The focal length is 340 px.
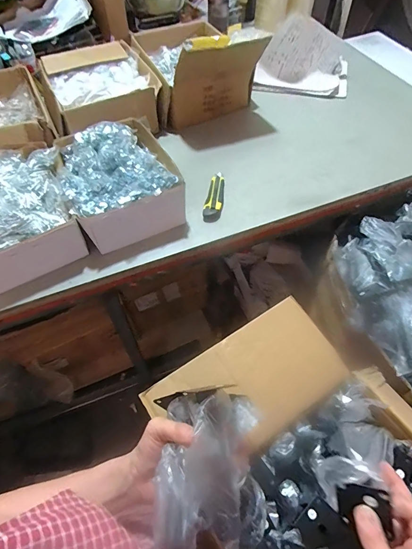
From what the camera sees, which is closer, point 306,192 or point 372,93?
point 306,192

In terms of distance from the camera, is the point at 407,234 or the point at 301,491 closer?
the point at 301,491

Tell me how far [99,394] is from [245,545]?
90.3 cm

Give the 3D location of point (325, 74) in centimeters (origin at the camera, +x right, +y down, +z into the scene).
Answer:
(36.8, -62.0, 110.2)

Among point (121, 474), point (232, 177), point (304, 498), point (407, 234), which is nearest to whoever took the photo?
point (121, 474)

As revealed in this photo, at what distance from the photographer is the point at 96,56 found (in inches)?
37.57

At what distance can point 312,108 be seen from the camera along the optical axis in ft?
3.459

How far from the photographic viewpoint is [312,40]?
3.366 feet

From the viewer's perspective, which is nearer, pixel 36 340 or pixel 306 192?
pixel 306 192

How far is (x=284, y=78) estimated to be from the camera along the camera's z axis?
3.579 feet

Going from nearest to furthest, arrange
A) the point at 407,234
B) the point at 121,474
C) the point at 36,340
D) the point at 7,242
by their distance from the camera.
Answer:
the point at 121,474 → the point at 7,242 → the point at 407,234 → the point at 36,340

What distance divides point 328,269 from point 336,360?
15.06 inches

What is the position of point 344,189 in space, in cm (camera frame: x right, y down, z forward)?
(34.1, -20.9, 87.2)

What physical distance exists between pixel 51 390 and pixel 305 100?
1.233 metres

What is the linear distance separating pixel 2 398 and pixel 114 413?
38.1cm

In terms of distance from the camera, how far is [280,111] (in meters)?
1.046

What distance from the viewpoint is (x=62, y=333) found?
1010mm

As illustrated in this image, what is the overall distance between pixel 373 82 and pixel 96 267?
3.147 feet

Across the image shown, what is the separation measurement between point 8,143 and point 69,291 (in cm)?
37.5

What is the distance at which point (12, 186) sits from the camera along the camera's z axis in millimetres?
680

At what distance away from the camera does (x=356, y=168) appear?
36.08 inches

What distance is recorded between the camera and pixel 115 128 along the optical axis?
2.510ft

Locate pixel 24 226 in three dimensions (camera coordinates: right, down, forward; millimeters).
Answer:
(-344, -90, 630)
